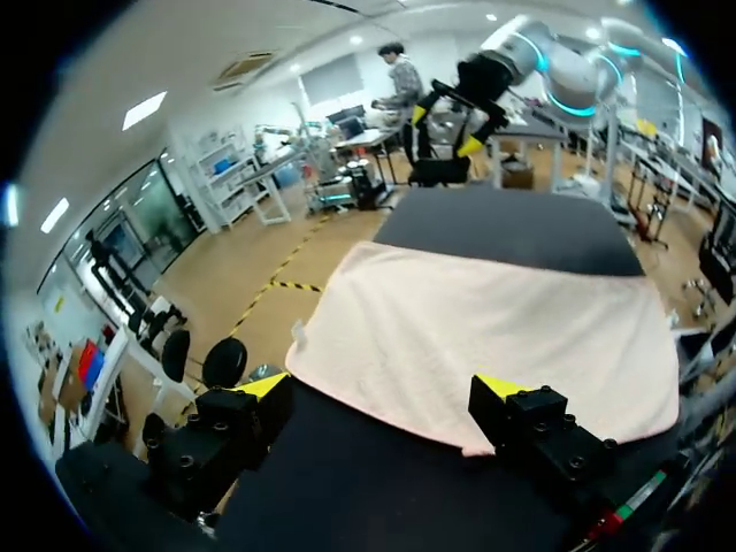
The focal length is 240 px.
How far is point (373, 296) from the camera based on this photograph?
449 mm

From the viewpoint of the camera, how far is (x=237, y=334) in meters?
1.533

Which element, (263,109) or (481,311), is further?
(263,109)

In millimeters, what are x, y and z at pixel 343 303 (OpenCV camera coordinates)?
(-65, 34, 455)

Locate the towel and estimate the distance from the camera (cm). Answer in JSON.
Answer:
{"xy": [482, 334], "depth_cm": 34.0}

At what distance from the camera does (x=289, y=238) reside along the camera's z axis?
2.334m

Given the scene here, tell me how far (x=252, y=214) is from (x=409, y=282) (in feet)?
11.974

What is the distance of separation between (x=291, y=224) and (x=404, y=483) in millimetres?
2699

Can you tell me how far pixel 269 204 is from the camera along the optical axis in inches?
129.29

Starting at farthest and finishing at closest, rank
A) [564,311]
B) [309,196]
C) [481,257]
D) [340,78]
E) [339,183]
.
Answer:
[340,78], [309,196], [339,183], [481,257], [564,311]

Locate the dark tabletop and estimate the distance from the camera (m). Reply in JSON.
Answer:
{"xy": [506, 224], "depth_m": 0.508}

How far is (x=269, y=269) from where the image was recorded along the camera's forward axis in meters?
2.012

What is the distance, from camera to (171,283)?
2571 mm

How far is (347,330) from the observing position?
0.408m

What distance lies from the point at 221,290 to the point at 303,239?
3.139 ft

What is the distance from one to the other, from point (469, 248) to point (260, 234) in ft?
9.040

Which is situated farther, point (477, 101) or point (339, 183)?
point (339, 183)

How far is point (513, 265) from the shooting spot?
0.416 metres

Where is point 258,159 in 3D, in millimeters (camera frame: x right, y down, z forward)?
(-1928, -2026, 3206)
